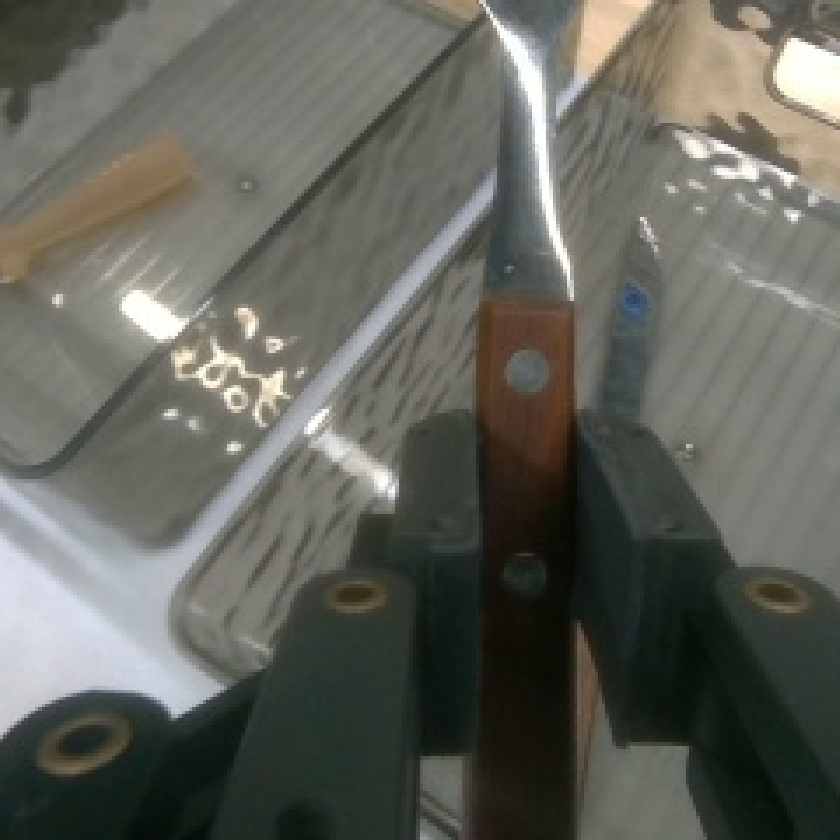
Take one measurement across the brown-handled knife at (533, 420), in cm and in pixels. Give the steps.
Real span ~ 1.1 cm
Edge pixels: (481, 420), (572, 420)
Apparent span = 572 - 481 = 91 px
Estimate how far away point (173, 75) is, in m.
0.322
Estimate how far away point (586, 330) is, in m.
0.269
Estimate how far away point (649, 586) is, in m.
0.070
